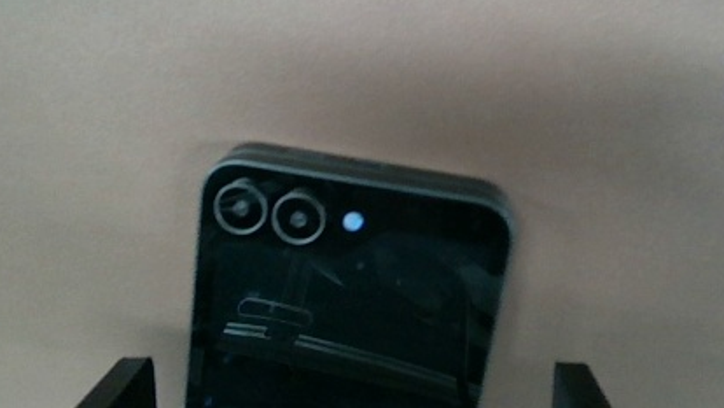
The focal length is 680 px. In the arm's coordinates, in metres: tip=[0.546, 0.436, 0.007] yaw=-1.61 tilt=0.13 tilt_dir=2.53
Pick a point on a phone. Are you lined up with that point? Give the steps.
Phone: at (352, 277)
Where the gripper would land: (360, 378)
Gap right in the picture ≈ -0.001 m
Gap up in the picture ≈ 0.027 m
Picture right, in the arm's axes = (cos(yaw), sin(yaw)) = (cos(-1.61), sin(-1.61)) = (-0.039, -0.999)
Picture up, in the arm's axes = (-sin(yaw), cos(yaw)) = (0.999, -0.039)
Move = gap right · picture right + gap up · picture up = -0.001 · (-0.039, -0.999) + 0.027 · (0.999, -0.039) = (0.027, 0.000) m
New position = tip + move = (0.546, 0.436) + (0.027, 0.000) = (0.573, 0.436) m
Distance to move = √(0.027² + 0.000²) = 0.027 m
Lined up (within 0.02 m)? 0.027 ≥ 0.02, so no
